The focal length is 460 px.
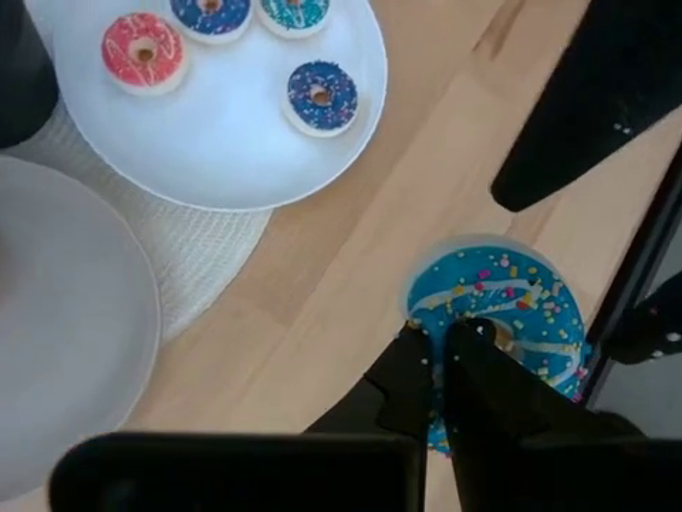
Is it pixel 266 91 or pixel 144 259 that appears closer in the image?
pixel 144 259

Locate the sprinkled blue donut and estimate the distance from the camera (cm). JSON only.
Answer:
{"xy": [499, 320], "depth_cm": 9.7}

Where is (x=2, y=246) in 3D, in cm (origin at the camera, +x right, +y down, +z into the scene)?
(-19.4, -0.5, 27.7)

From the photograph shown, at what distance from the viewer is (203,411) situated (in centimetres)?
28.6

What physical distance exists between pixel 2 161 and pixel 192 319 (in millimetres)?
134

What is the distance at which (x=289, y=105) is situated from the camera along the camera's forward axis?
0.294 meters

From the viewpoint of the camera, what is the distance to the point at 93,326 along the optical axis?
280 mm

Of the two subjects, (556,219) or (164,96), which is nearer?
(164,96)

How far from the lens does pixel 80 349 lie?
27.8 centimetres

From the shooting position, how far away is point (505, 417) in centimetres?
6.1

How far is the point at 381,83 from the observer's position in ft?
1.001

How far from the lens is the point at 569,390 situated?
0.097m

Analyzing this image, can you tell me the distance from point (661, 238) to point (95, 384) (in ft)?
1.361

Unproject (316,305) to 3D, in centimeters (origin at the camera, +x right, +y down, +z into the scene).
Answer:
(-1.6, 3.2, 30.4)

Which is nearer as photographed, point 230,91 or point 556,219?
point 230,91

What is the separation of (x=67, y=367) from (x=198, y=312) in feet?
0.253

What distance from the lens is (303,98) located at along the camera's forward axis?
0.295 metres
